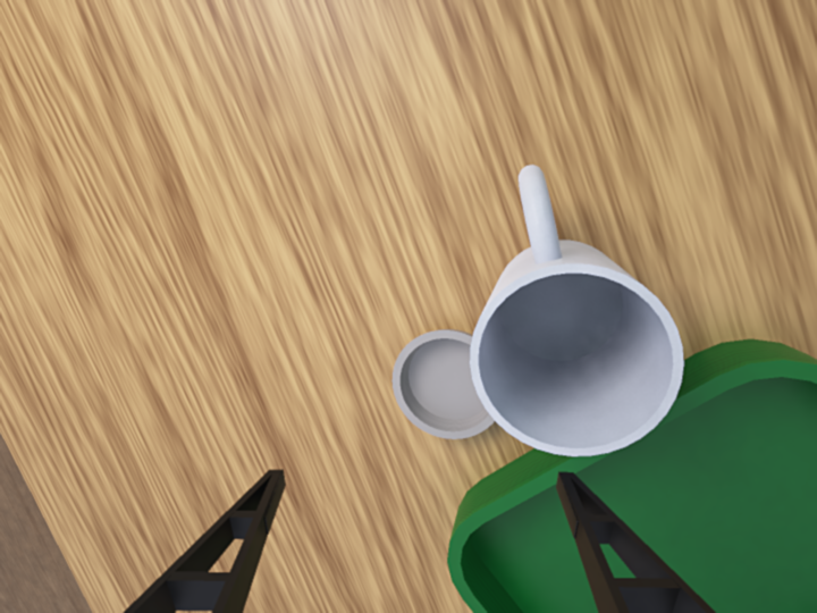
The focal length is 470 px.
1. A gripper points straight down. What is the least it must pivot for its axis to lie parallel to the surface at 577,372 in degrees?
0
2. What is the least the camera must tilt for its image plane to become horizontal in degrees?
20
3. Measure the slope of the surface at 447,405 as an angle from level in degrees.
0
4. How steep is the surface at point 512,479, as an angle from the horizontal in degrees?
90
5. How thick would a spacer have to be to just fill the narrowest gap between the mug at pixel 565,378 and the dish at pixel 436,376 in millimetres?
9
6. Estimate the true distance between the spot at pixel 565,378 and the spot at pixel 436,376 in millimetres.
79
